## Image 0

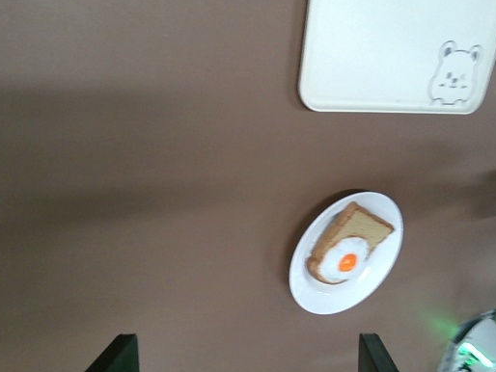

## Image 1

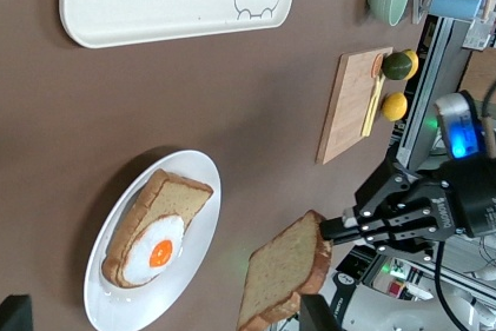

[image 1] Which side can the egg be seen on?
left
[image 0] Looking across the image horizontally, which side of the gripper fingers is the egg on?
right
